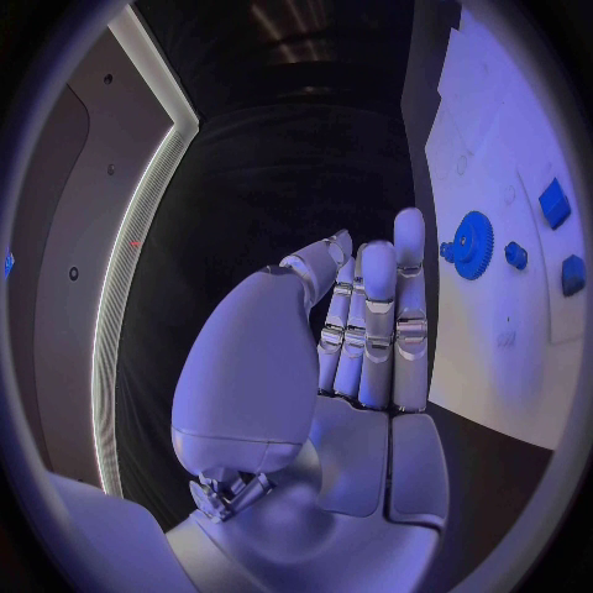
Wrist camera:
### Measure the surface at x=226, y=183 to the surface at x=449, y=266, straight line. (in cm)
approx 105 cm

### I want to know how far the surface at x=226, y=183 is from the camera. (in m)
Its depth is about 0.85 m.

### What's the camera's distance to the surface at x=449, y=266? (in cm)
It's roughly 18 cm from the lens.

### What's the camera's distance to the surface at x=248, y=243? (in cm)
I'd say 72 cm.

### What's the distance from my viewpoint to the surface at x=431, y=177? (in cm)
Roughly 23 cm.

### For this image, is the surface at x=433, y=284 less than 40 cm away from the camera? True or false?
True.

